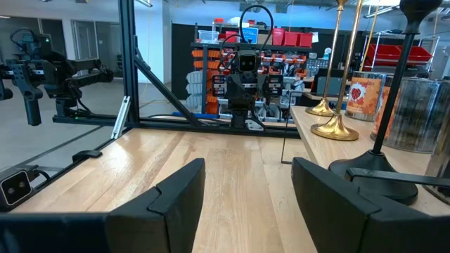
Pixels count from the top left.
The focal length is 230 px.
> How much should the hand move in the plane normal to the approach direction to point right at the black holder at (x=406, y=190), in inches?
5.3 in to the right / 2.2 in down
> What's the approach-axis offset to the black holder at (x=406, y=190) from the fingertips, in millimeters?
57 mm
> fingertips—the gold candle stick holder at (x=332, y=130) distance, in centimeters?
26.1 cm
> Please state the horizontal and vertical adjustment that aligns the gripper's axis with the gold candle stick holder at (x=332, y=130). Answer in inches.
5.6 in to the right / 2.4 in down
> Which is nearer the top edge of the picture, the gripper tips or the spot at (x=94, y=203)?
the gripper tips
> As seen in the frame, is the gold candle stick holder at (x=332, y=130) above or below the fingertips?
above
